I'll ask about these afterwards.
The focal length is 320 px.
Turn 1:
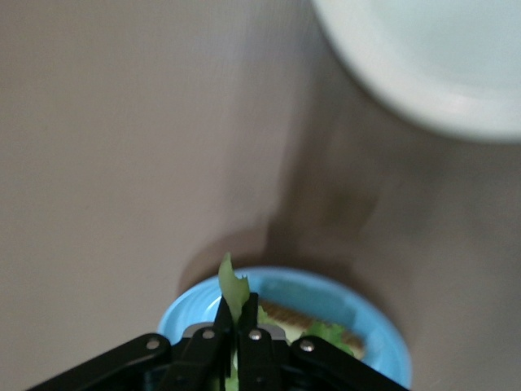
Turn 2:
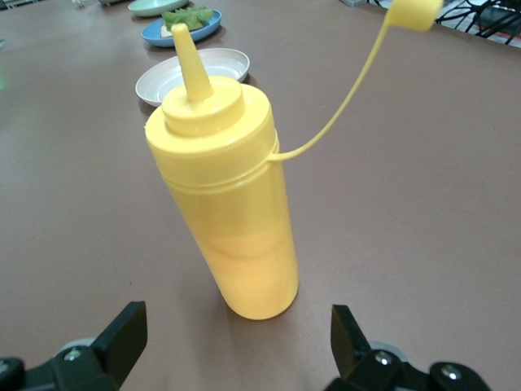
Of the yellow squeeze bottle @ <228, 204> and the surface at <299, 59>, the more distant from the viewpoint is the surface at <299, 59>.
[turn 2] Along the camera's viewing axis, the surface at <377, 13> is 66 centimeters out.
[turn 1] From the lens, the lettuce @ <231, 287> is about 15 centimeters away.
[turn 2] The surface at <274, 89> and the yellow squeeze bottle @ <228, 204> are 39 centimeters apart.
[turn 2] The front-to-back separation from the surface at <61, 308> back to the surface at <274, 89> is 22 centimeters.
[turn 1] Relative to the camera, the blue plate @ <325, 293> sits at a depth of 22 centimeters.
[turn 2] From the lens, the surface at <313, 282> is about 26 centimeters away.
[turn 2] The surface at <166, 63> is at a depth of 59 centimeters.
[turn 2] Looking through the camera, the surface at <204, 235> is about 17 centimeters away.
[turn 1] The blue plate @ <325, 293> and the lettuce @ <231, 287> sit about 10 centimeters from each other.
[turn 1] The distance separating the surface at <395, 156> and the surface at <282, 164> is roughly 7 centimeters.
